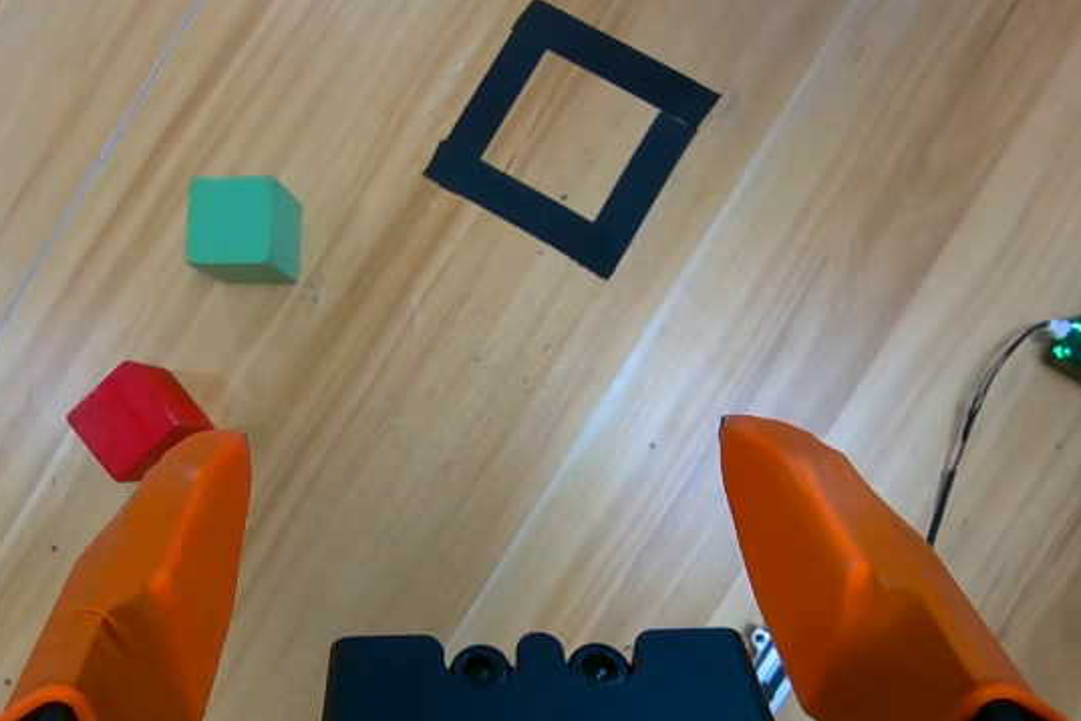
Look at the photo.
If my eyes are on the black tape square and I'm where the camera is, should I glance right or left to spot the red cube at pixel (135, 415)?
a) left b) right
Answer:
a)
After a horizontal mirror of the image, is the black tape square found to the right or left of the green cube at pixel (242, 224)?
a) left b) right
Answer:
a)
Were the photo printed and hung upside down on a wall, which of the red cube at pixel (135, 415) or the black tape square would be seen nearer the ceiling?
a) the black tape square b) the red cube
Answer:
b)
